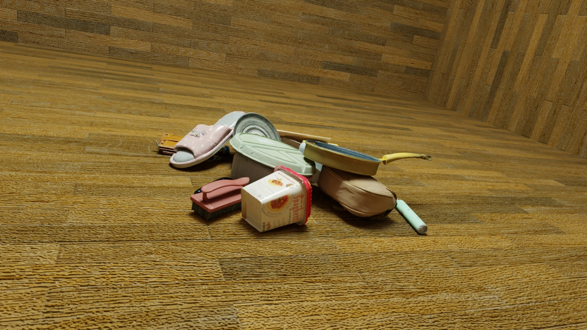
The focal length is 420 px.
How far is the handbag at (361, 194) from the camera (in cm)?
104.8
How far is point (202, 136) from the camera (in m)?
1.138
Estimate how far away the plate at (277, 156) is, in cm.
105.3
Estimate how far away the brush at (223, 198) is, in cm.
90.7
